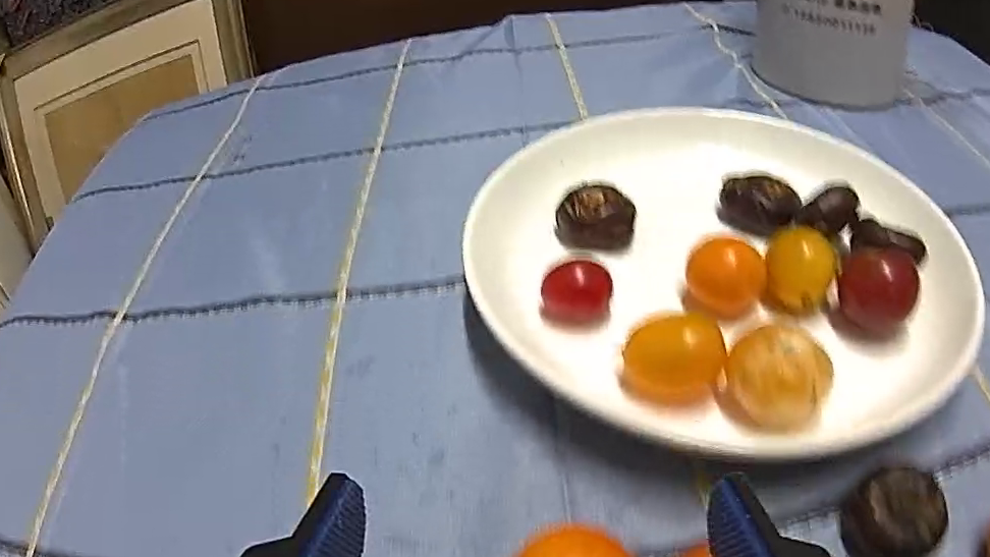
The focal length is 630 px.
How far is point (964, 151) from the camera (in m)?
0.39
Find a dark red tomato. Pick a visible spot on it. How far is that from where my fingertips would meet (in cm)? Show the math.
Where the fingertips would meet: pixel (534, 492), depth ≈ 13.1 cm
Dark red tomato: pixel (580, 286), depth ≈ 26.8 cm
Forward = object depth - fingertip depth = 26.8 - 13.1 = 13.7 cm
Right of the fingertips ≈ 1.9 cm
Down from the fingertips ≈ -5.3 cm
Total distance = sqrt(forward^2 + right^2 + down^2) = sqrt(13.7^2 + 1.9^2 + (-5.3)^2) = 14.8 cm
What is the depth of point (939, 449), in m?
0.23
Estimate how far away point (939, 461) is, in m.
0.22
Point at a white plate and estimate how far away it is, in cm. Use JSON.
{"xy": [670, 162], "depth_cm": 36.8}
